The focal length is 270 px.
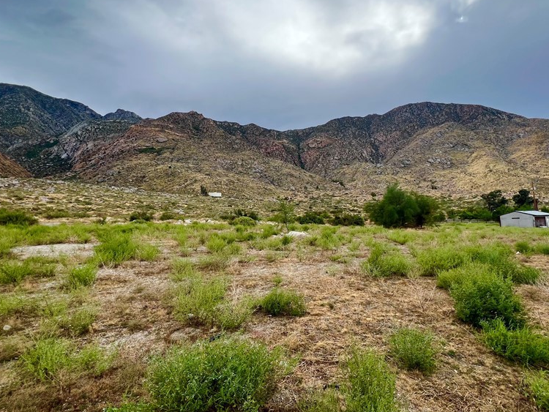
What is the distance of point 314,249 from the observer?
39.8 ft

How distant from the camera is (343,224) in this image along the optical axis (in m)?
32.4

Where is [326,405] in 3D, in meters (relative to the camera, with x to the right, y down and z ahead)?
(0.52, 1.94, 2.90)

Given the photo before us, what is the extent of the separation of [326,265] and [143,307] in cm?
569

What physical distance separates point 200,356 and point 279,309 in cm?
233

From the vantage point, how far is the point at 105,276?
7.66 metres

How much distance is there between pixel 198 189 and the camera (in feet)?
193

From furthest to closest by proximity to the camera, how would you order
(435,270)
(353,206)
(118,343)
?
(353,206)
(435,270)
(118,343)

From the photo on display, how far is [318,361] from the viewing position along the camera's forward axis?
3.84 m

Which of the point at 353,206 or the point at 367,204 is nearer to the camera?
the point at 367,204

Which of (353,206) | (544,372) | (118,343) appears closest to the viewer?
(544,372)

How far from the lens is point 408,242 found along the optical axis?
14.1 metres

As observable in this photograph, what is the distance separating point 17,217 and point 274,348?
2264 cm

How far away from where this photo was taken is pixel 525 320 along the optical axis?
4.65 metres

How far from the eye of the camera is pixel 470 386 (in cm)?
329

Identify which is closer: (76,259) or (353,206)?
(76,259)

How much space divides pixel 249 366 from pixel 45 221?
25.3 m

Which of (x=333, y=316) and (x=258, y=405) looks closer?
(x=258, y=405)

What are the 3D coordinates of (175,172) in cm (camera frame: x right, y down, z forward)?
(-2467, -873, 6917)

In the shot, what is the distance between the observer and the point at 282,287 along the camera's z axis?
669 cm

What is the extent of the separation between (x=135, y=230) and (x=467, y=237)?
1958 cm

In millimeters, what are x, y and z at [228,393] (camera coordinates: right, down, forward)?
(-421, 1750, 2800)

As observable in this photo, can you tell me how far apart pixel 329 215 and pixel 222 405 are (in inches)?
1532
